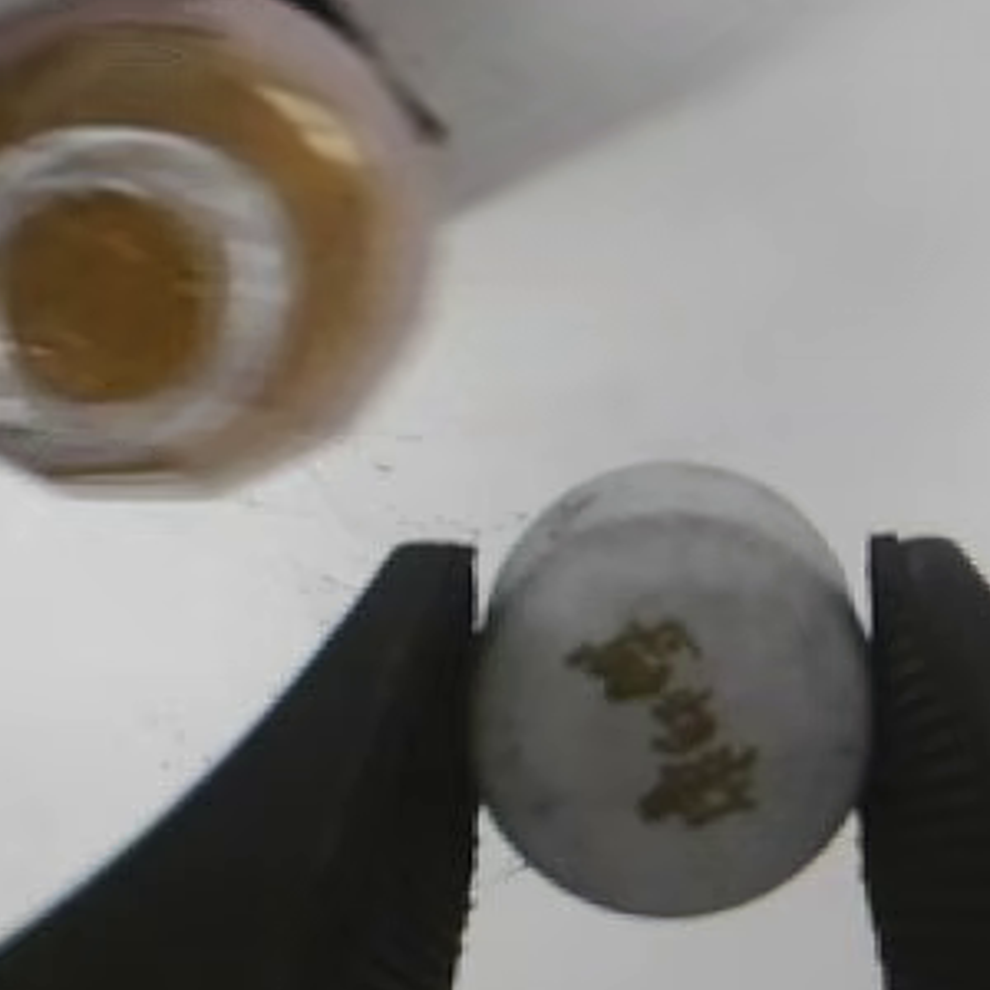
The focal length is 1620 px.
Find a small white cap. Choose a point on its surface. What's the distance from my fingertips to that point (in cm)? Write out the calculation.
Where the fingertips would meet: pixel (679, 660), depth ≈ 12.1 cm
Small white cap: pixel (671, 688), depth ≈ 11.2 cm
Ahead = object depth − fingertip depth = 11.2 − 12.1 = -0.9 cm
Right of the fingertips ≈ 0.0 cm
Down from the fingertips ≈ 0.0 cm
Distance = √(ahead² + right² + down²) = √((-0.9)² + 0.0² + 0.0²) = 0.9 cm
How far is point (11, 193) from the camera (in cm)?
17.5
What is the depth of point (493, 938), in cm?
37.8
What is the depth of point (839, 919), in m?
0.40
